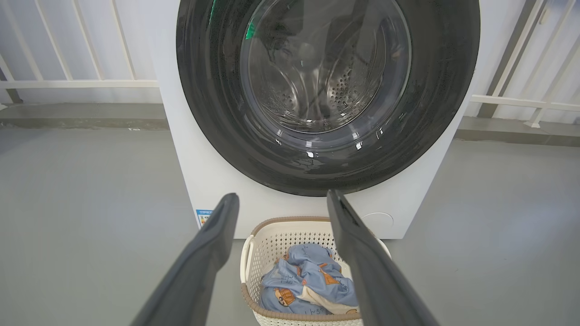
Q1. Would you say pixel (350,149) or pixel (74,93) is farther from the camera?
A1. Pixel (74,93)

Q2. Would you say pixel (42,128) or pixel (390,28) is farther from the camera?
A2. Pixel (42,128)

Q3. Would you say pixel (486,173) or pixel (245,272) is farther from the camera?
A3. Pixel (486,173)

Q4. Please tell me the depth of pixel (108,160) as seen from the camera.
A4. Approximately 91.8 cm

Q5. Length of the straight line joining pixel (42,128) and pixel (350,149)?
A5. Approximately 160.7 cm

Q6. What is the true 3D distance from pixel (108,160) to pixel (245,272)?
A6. Approximately 86.9 cm

